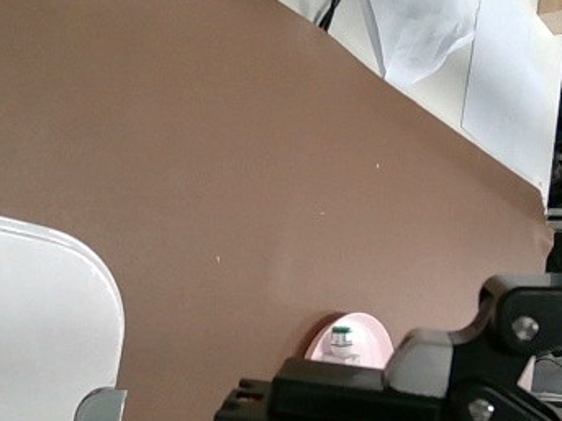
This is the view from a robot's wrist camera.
Give the depth of the point at (77, 387) relative to the camera. Give it in mm.
360 mm
is the point at (503, 354) behind the point at (362, 287) depth-wise
(yes/no)
No
Report the point-to-point distance between the point at (503, 354) and the point at (554, 313). Give it in mm.
14 mm
I want to know how far the point at (554, 313) is from the camera. Give it in mm.
134 mm
How far is the point at (377, 392) to the point at (362, 287), in mm?
683 mm
Depth estimate for the point at (377, 392), please. Give it in mm.
135 mm
Would the point at (467, 49) be farther from the viewpoint than the point at (153, 87)? (yes/no)
Yes
